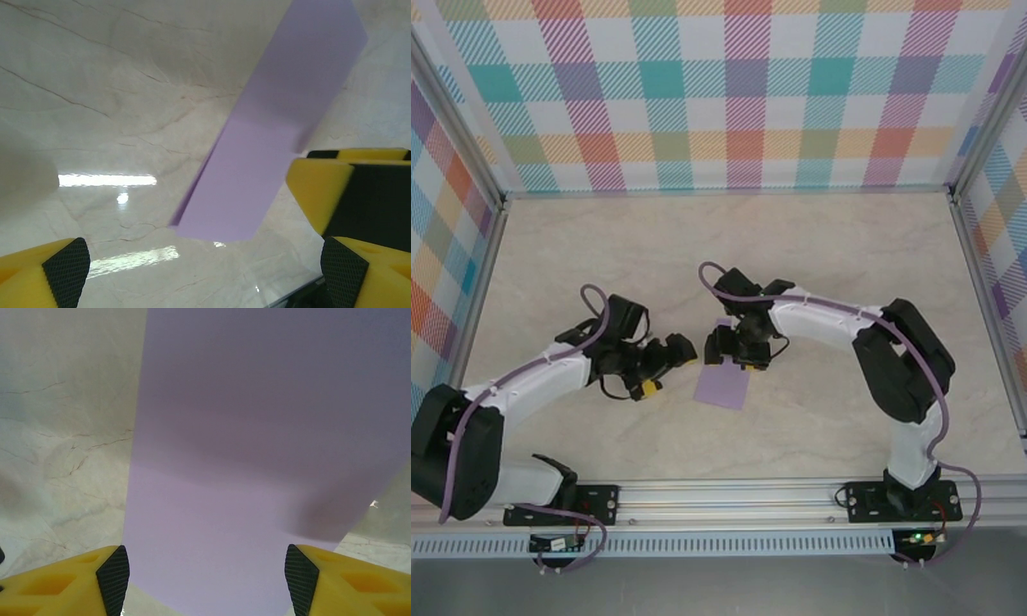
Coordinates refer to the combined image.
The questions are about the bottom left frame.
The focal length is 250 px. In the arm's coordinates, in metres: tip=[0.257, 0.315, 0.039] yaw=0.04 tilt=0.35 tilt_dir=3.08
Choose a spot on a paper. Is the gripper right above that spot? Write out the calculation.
Paper: pixel (257, 436)
Where the gripper would land: (227, 513)
Error right in the picture ≈ 0.012 m
Error up in the picture ≈ 0.039 m
Picture right, in the arm's axes = (cos(yaw), sin(yaw)) = (cos(0.04), sin(0.04)) = (0.999, 0.040)
Picture up, in the arm's axes = (-sin(yaw), cos(yaw)) = (-0.040, 0.999)
Move = error right × picture right + error up × picture up = 0.012 × (0.999, 0.040) + 0.039 × (-0.040, 0.999) = (0.010, 0.039) m
New position = tip + move = (0.257, 0.315) + (0.010, 0.039) = (0.267, 0.354) m
Length of the move = √(0.010² + 0.039²) = 0.040 m
Lined up (within 0.02 m)? 0.040 ≥ 0.02, so no
